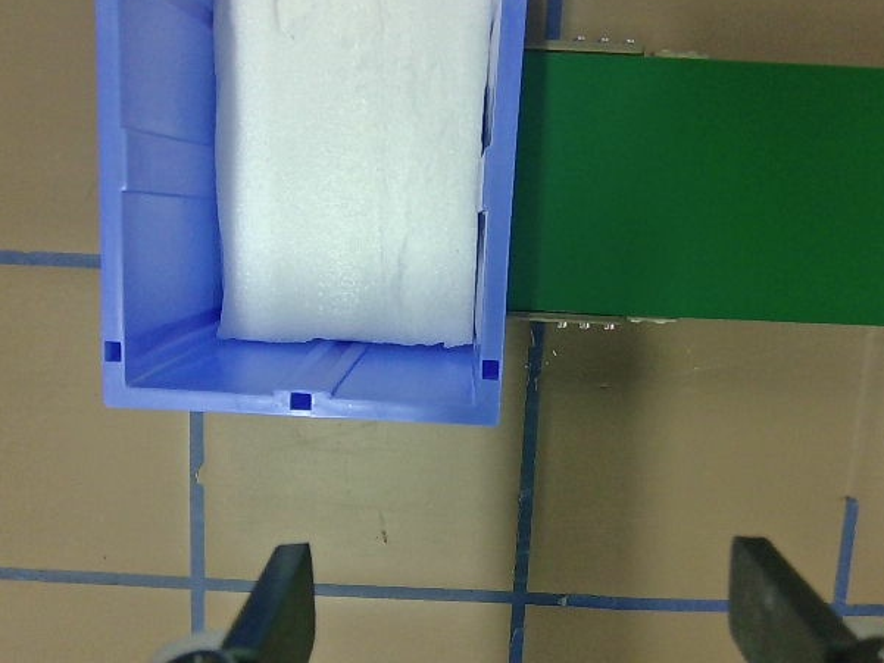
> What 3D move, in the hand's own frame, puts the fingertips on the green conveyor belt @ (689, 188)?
right 11.7cm, up 10.2cm, forward 25.0cm
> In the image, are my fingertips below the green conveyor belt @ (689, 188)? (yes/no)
yes
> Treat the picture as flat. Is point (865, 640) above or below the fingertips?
below
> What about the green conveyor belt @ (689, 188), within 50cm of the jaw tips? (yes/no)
yes
